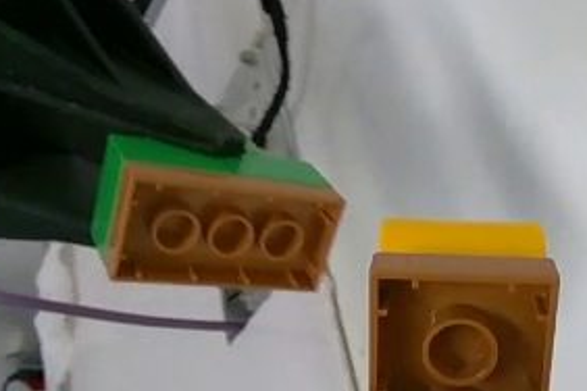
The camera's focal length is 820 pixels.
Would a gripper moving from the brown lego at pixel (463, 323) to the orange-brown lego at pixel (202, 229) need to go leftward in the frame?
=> yes
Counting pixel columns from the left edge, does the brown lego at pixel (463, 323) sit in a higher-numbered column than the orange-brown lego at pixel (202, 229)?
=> yes
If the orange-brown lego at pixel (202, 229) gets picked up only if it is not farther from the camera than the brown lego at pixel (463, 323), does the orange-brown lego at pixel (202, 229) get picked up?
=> no
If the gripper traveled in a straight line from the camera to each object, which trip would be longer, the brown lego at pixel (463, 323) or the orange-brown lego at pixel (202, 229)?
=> the orange-brown lego
